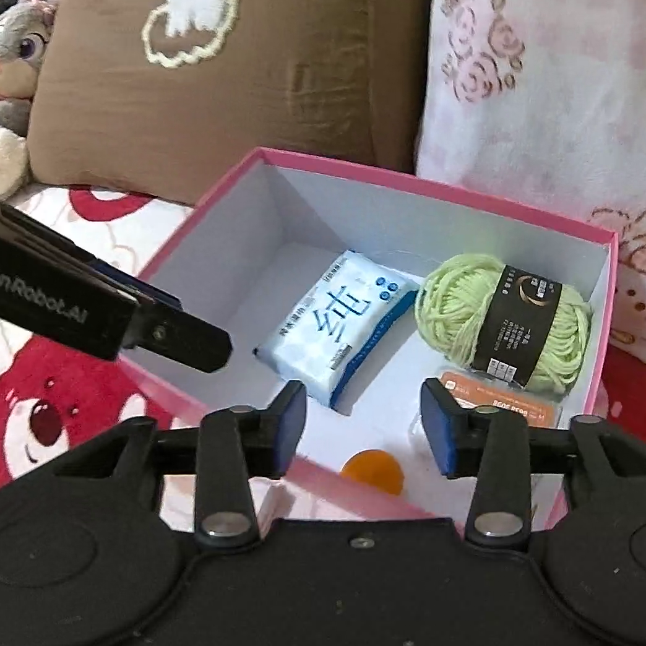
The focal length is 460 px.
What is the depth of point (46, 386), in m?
0.360
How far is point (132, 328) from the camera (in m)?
0.115
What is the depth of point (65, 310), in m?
0.096
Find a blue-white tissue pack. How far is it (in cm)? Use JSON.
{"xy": [343, 317], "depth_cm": 34.7}
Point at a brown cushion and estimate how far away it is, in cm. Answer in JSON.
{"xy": [319, 66], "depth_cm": 30.9}
